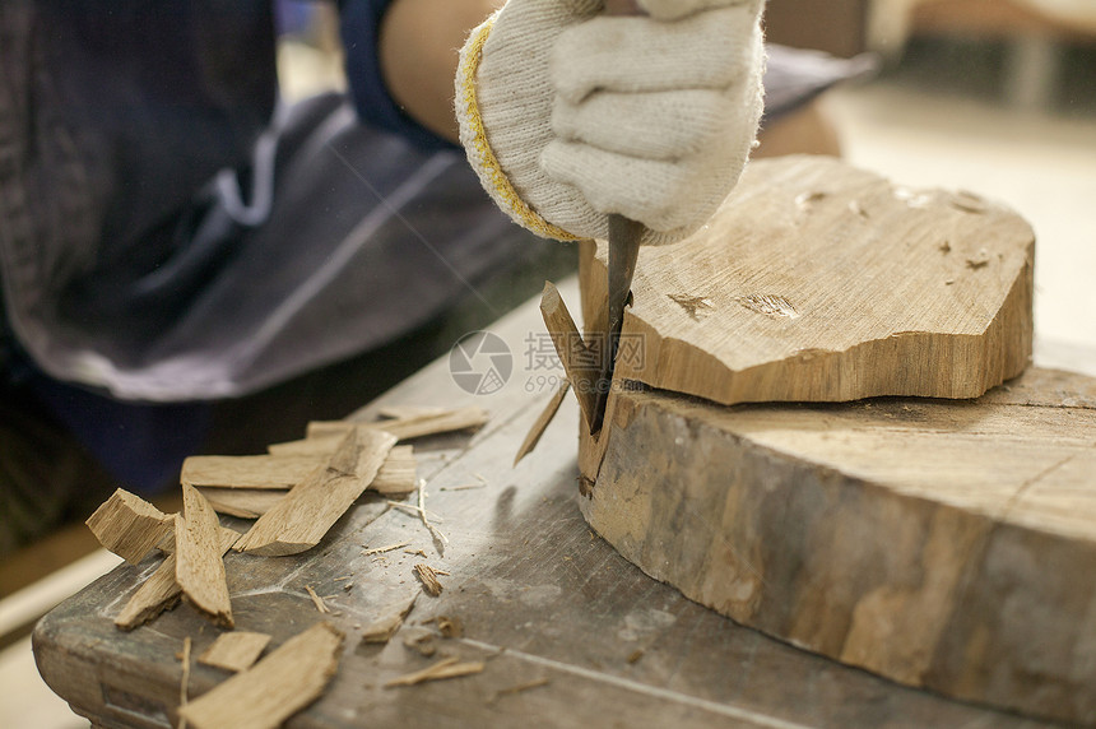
- point-to-point distance the wood shaving near (437, 672)–the yellow stitching on glove near (486, 151): 23 cm
- the wooden log near (829, 291) depth from viewpoint: 58 cm
- depth reading for the wood chip near (293, 476): 61 cm
- closest to lens, the spot at pixel (836, 349) or the spot at pixel (1004, 544): the spot at pixel (1004, 544)
- Euclidean the wooden log near (829, 291)–the spot at pixel (72, 205): 48 cm
- the spot at pixel (911, 360) distance from lens: 55 cm
- the spot at pixel (72, 205) vs the wood shaving near (437, 672) closest: the wood shaving near (437, 672)
